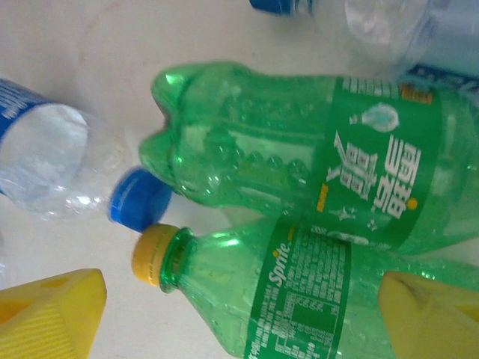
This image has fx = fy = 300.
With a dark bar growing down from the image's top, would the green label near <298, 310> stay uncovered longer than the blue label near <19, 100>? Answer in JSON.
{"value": "yes"}
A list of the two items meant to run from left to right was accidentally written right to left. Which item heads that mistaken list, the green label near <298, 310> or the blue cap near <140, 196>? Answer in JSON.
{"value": "the green label"}
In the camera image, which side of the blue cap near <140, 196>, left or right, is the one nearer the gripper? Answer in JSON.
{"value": "right"}
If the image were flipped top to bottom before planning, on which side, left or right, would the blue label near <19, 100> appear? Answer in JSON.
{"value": "left"}
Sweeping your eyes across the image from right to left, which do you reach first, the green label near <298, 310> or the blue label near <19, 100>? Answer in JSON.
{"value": "the green label"}
